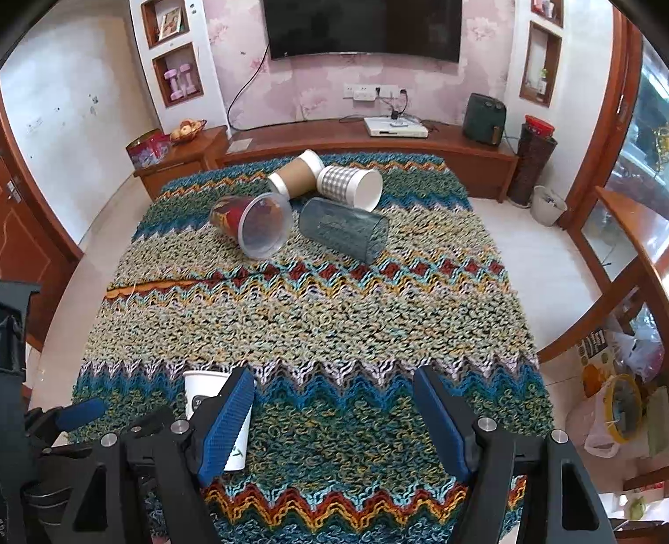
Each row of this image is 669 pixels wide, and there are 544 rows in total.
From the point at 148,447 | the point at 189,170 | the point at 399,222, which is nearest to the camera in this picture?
the point at 148,447

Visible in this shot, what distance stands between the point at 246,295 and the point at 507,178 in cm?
170.0

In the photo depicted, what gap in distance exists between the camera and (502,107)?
113.7 cm

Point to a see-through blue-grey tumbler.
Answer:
[344,229]

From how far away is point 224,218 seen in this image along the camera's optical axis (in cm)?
35.2

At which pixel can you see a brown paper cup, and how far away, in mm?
(295,175), 416 mm

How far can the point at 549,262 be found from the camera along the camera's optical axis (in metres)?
1.201

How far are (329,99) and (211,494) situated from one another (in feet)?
5.873

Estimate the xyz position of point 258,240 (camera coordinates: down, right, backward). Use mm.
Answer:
(-43, -103, -355)

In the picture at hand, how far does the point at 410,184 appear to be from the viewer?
47.1 centimetres

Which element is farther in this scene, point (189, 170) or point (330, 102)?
point (330, 102)

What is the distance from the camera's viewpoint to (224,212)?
0.354 metres

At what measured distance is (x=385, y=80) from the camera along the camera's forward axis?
4.329 ft

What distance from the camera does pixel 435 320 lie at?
29.6 centimetres

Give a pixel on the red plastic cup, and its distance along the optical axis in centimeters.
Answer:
(246, 224), 33.3 centimeters

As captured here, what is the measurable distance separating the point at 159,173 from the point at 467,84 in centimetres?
190.5

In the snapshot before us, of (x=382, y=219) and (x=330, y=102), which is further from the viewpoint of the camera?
(x=330, y=102)

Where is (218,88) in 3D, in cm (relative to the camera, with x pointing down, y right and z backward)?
(-110.4, -66.8, -122.2)

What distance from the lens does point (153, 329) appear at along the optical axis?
30.6cm

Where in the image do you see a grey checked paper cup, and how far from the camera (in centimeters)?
[350, 187], 37.5 centimeters

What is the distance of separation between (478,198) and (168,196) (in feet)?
5.437
